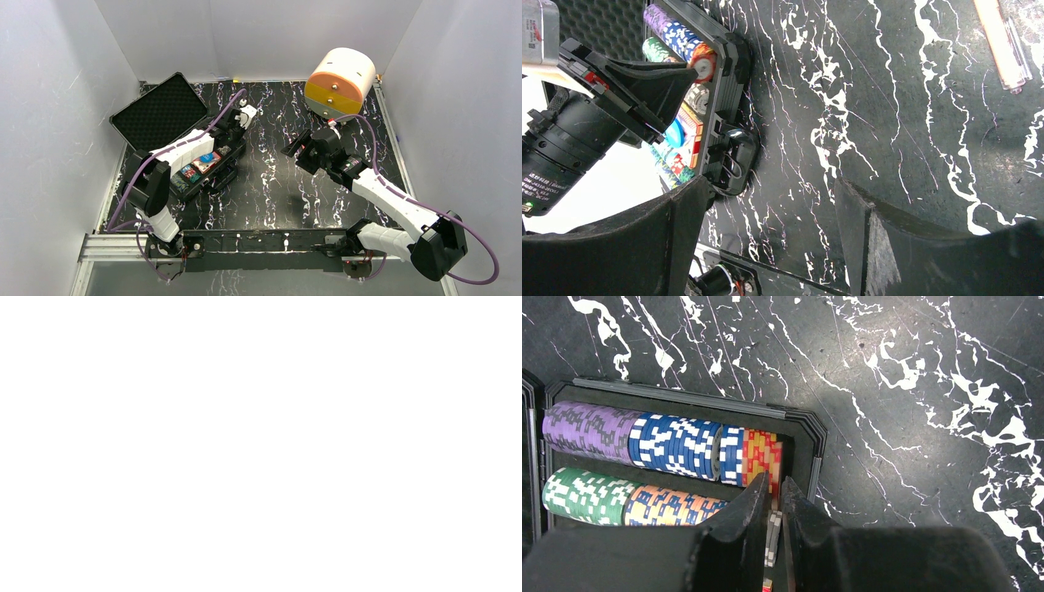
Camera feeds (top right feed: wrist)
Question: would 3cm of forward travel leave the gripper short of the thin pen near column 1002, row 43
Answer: yep

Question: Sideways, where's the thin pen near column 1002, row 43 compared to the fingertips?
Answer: right 15.5cm

